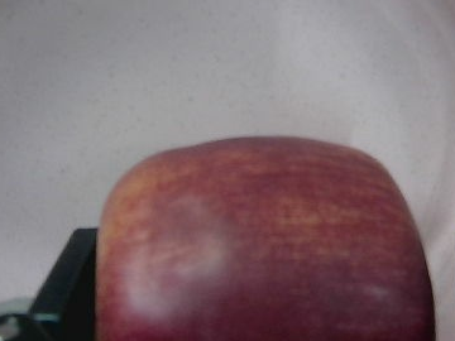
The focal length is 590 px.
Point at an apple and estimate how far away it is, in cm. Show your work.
Pixel: (263, 272)
Edges: (97, 270), (426, 270)
Size in the image = 426 - 97 = 329 px
Real size: about 6.4 cm
Distance from the camera = focal length * real size / size in the image = 590 * 6.4 / 329 = 11.5 cm
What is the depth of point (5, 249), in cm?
17.9
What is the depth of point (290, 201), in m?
0.11
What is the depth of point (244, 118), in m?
0.16
